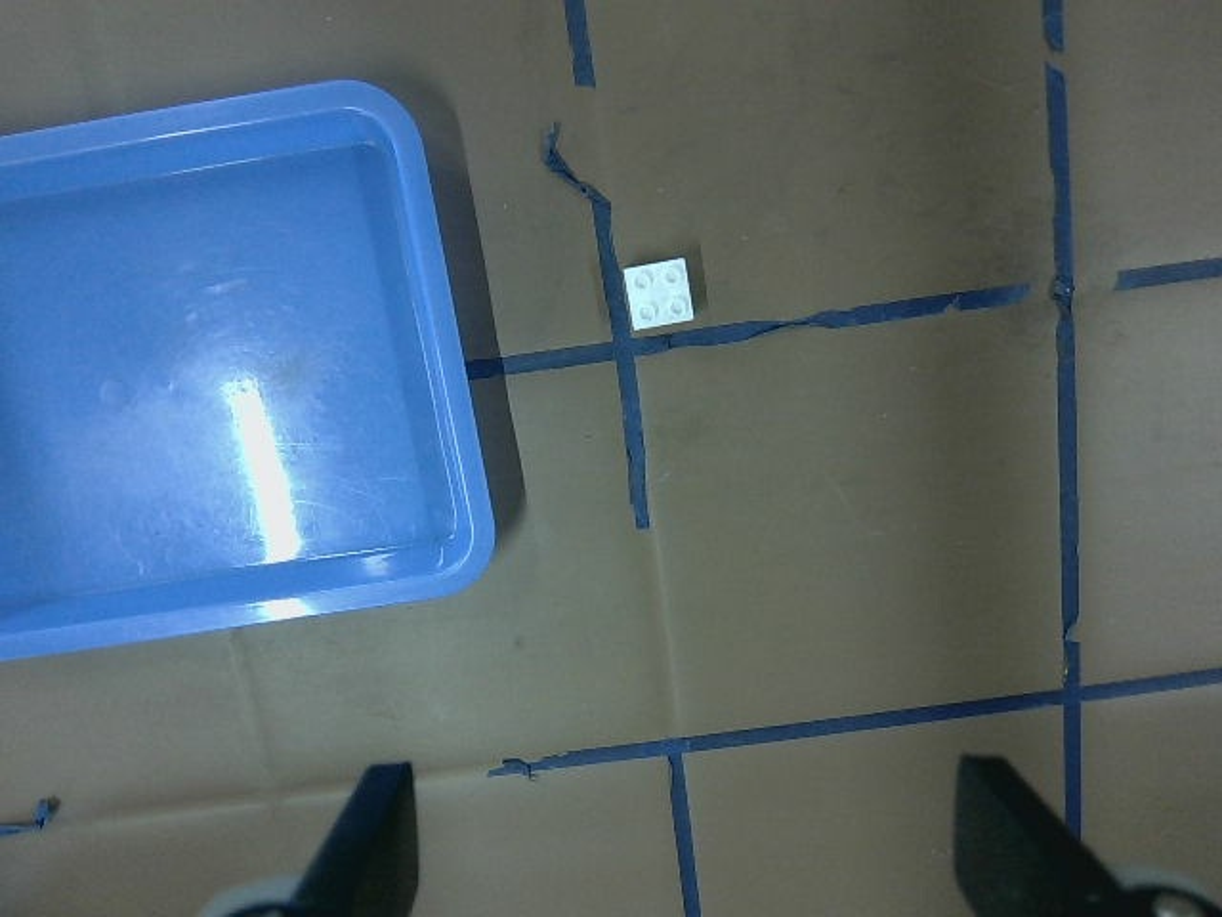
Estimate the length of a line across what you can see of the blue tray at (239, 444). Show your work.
Actual size ≈ 26.3 cm
Edges: (175, 107), (251, 621)
Size in pixels = √((251 − 175)² + (621 − 107)²) = 520 px
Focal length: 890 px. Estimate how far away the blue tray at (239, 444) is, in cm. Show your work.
Depth = focal length × actual size ÷ size in pixels = 890 × 26.3 ÷ 520 = 45.0 cm
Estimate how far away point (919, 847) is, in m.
0.548
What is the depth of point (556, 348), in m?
0.480
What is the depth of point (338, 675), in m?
0.522
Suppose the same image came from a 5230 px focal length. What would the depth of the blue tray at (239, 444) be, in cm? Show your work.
Depth = focal length × actual size ÷ size in pixels = 5230 × 26.3 ÷ 520 = 264.5 cm
